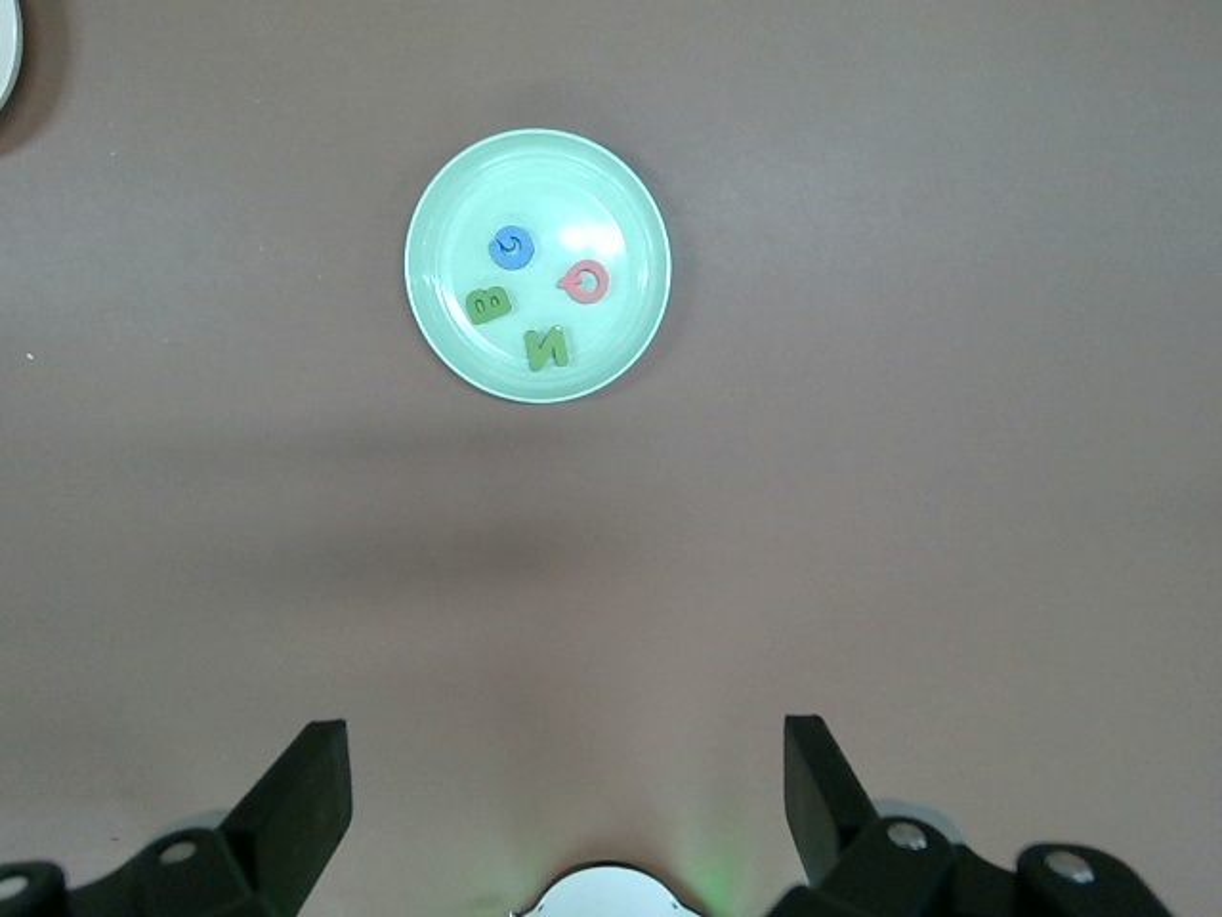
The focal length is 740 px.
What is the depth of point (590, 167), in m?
0.545
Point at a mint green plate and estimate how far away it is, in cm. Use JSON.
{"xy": [524, 335], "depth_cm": 57.8}
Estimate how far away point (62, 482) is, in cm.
61.0
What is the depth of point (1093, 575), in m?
0.620
